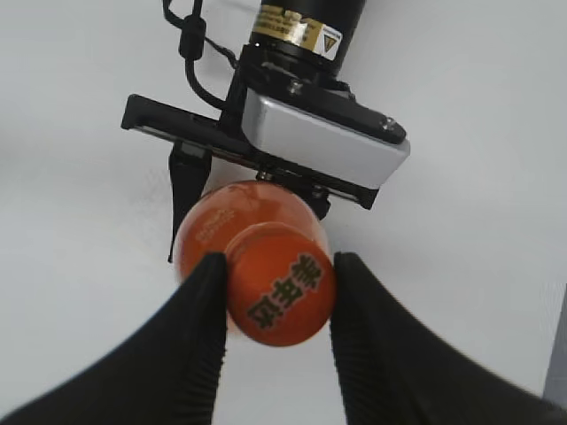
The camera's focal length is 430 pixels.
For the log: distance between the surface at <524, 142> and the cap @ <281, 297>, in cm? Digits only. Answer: 44.2
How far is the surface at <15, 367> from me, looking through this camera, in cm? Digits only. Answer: 36.1
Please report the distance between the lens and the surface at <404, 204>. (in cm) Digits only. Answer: 43.8
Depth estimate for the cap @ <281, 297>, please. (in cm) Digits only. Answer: 10.7
